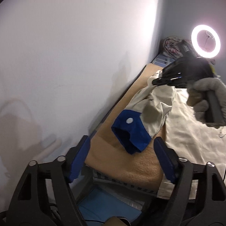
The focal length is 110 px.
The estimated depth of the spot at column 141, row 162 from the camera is 22 centimeters.
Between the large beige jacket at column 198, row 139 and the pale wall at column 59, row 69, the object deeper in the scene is the large beige jacket.
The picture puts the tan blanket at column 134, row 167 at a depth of 22 centimeters.
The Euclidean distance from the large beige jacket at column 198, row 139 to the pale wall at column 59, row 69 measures 41 centimeters.
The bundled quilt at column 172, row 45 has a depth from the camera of 89 centimeters.
